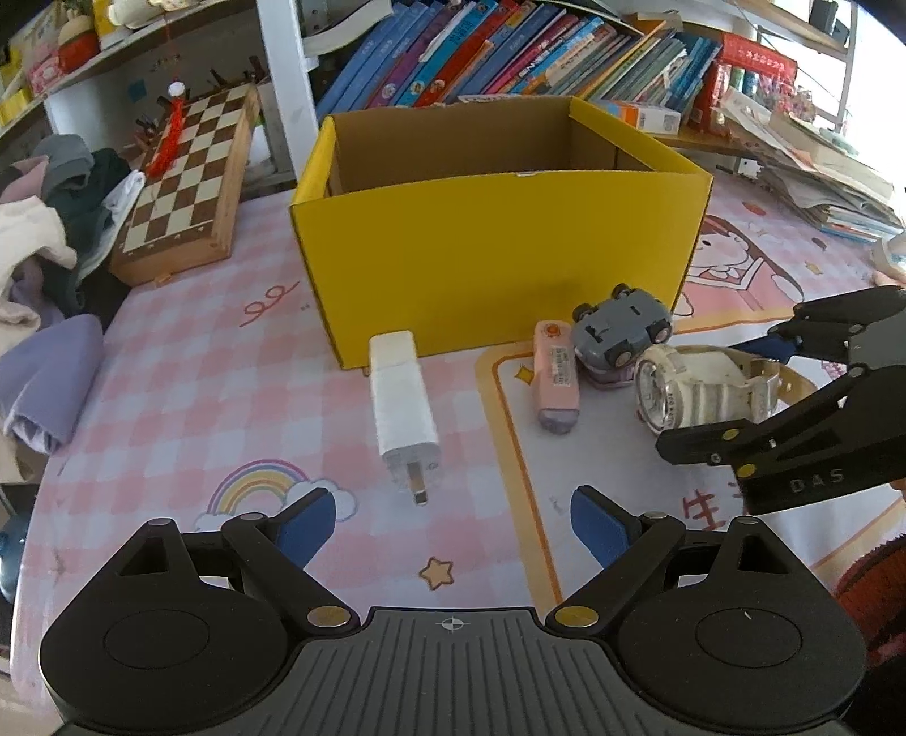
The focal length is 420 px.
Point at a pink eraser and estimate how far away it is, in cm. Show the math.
Position in the image: (556, 377)
Opposite edges: (533, 379), (577, 374)
Size in the image = √((577 − 533)² + (379 − 374)²) = 44 px
Actual size ≈ 2.6 cm
Depth = focal length × actual size ÷ size in the image = 420 × 2.6 ÷ 44 = 24.8 cm
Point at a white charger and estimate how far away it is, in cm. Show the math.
Position in the image: (404, 411)
Opposite edges: (375, 425), (432, 413)
Size in the image = √((432 − 375)² + (425 − 413)²) = 58 px
Actual size ≈ 2.7 cm
Depth = focal length × actual size ÷ size in the image = 420 × 2.7 ÷ 58 = 19.6 cm
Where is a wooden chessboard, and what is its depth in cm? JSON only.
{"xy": [187, 182], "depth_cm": 35.7}
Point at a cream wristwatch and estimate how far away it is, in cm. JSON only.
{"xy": [688, 388], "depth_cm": 17.7}
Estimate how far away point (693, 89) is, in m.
0.484
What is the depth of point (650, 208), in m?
0.208
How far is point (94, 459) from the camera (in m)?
0.229
